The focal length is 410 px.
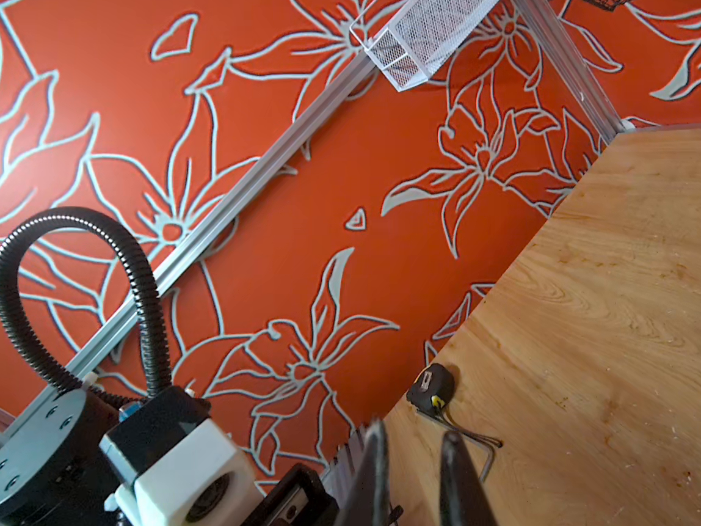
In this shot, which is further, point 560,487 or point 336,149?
point 336,149

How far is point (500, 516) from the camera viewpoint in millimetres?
464

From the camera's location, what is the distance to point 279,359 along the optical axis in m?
0.75

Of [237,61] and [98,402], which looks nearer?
[98,402]

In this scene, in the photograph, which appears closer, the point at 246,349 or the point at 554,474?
the point at 554,474

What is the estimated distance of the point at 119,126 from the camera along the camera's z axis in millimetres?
633

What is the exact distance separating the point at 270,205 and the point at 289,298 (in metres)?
0.15

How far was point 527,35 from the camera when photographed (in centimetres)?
69.5

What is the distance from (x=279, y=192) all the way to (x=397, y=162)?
0.20m

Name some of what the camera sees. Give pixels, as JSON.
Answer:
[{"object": "bent hex key", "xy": [477, 448]}]

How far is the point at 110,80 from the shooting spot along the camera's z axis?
2.029 ft

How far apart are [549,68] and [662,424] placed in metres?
0.61

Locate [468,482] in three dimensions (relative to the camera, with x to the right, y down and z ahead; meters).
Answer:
(0.022, 0.037, 0.077)

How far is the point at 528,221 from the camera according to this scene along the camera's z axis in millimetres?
776

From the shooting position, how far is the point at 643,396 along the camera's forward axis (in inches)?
15.92

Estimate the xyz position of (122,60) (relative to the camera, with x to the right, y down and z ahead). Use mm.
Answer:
(-316, -272, 614)

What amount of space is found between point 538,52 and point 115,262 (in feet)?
2.59

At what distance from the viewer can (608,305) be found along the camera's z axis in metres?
0.51
